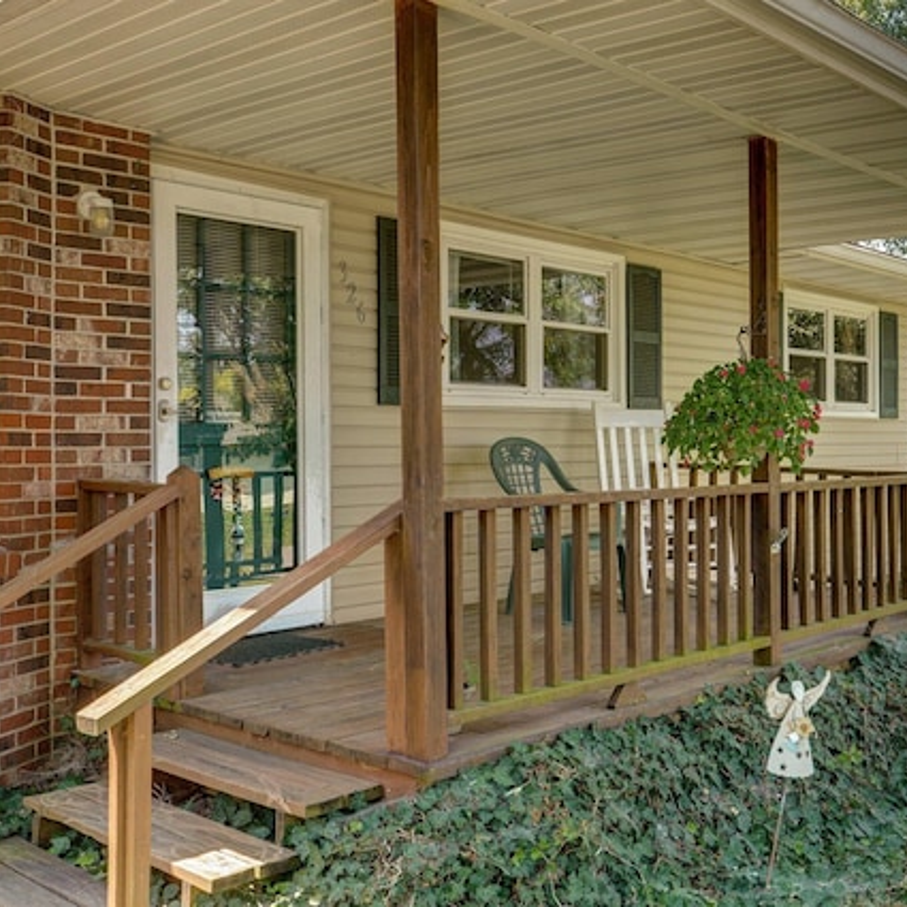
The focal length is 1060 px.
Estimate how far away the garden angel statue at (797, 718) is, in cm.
331.6
